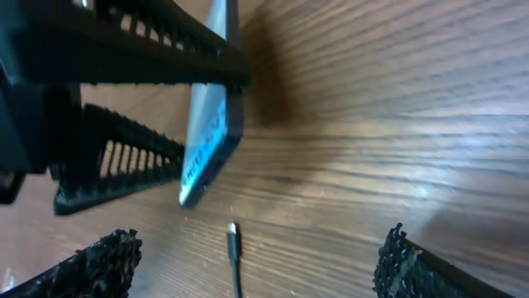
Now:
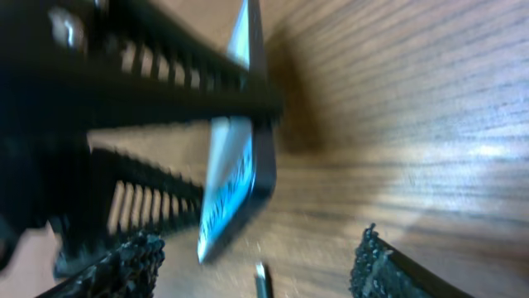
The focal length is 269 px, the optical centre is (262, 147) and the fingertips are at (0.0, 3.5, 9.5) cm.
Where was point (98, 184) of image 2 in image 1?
[91, 138]
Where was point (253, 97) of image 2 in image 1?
[228, 67]
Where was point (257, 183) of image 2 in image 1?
[229, 133]
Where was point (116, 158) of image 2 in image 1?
[108, 115]
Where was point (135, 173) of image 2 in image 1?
[124, 130]
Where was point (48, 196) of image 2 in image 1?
[47, 143]
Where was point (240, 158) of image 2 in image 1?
[215, 116]
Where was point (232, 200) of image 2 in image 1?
[209, 149]
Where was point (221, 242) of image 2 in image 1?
[199, 185]
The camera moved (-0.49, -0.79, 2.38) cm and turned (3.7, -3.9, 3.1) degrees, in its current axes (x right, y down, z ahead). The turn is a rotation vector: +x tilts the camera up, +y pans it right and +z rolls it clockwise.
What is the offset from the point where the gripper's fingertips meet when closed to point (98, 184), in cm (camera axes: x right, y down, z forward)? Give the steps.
In image 1: (91, 138)
Lens distortion: small
Without the rotation = (91, 138) rotated by (-3.7, 3.9, -3.1) degrees = (116, 164)
Parallax in y = 164 - 184 = -20 px
Pixels from centre = 164 - 147 = 17 px
Depth = (focal length * move down - pixels from centre * move ahead) / parallax = (269 * (-0.79) - 17 * 2.38) / (-20) = (-212.51 - 40.46) / (-20) = -252.97 / (-20) = 12.6 cm
Right of the camera = (x - centre x) * depth / focal length = (98 - 262) * 12.6 / 269 = -7.7 cm
Down from the camera = (y - centre y) * depth / focal length = (184 - 147) * 12.6 / 269 = 1.7 cm
From the fingertips = (right, down, depth) - fingertips = (-7.7, 1.7, 12.6) - (0.0, 3.5, 9.5) = (-7.7, -1.8, 3.1) cm
Between the fingers? no
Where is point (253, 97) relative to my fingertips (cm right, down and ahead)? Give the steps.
In image 1: (228, 67)
Lens distortion: small
Without the rotation = (228, 67) rotated by (-3.7, 3.9, -3.1) degrees = (243, 87)
Parallax in x = 243 - 253 = -10 px
Pixels from centre = 243 - 262 = -19 px
Depth = (focal length * move right - pixels from centre * move ahead) / parallax = (269 * (-0.49) - (-19) * 2.38) / (-10) = (-131.81 - (-45.22)) / (-10) = -86.59 / (-10) = 8.7 cm
Right of the camera = (x - centre x) * depth / focal length = (253 - 262) * 8.7 / 269 = -0.3 cm
Down from the camera = (y - centre y) * depth / focal length = (97 - 147) * 8.7 / 269 = -1.6 cm
From the fingertips = (right, down, depth) - fingertips = (-0.3, -1.6, 8.7) - (0.0, 3.5, 9.5) = (-0.3, -5.1, -0.8) cm
Between the fingers? no
